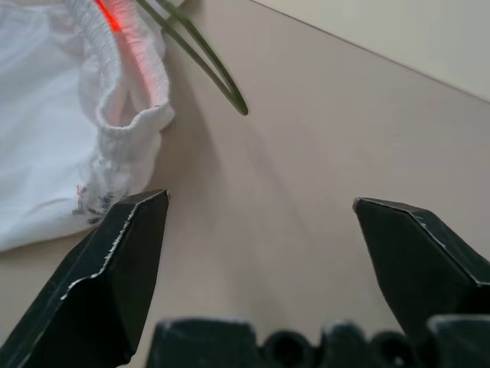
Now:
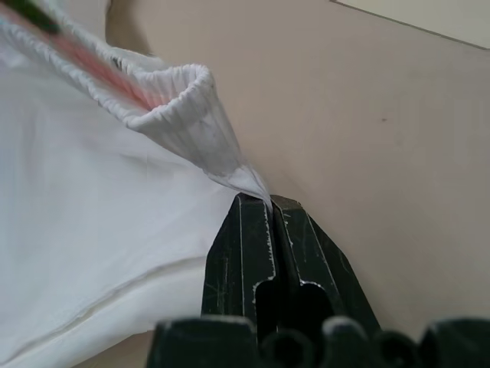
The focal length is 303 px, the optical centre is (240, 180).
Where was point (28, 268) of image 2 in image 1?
hidden
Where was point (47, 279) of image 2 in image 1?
hidden
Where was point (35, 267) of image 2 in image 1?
hidden
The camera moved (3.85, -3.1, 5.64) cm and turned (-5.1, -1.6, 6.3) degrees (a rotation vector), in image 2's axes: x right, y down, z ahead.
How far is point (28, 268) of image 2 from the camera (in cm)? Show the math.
Match in image 1: hidden, so can't triangulate
Depth by eye: about 15.7 cm
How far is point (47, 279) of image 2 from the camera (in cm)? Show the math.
Match in image 1: hidden, so can't triangulate
Depth by eye: about 15.2 cm
